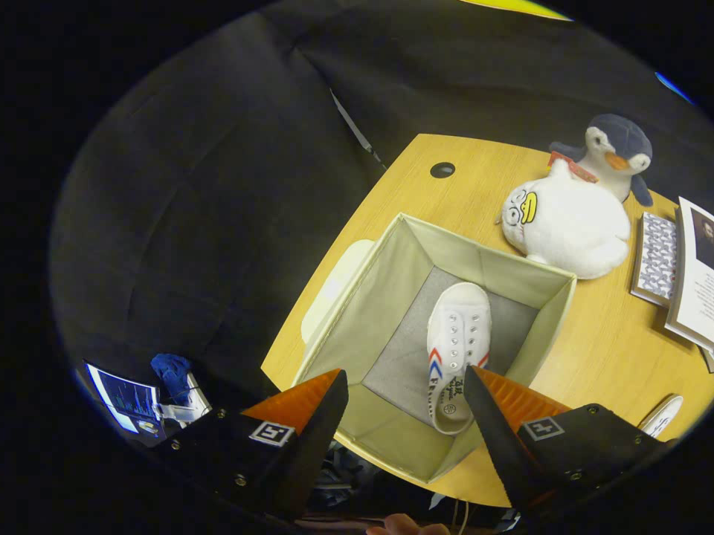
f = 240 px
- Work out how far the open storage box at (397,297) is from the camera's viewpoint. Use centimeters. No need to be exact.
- It's 33 centimeters away.
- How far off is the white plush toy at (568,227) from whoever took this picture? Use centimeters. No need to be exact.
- About 21 centimeters.
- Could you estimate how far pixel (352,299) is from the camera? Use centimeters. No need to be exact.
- Roughly 25 centimeters from the viewpoint.
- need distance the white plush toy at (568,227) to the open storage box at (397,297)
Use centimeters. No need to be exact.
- Somewhere around 25 centimeters.
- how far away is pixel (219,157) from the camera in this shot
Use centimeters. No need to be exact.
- About 59 centimeters.
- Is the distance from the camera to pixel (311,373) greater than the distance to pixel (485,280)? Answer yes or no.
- No
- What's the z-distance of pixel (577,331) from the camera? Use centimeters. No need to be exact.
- It's about 23 centimeters away.
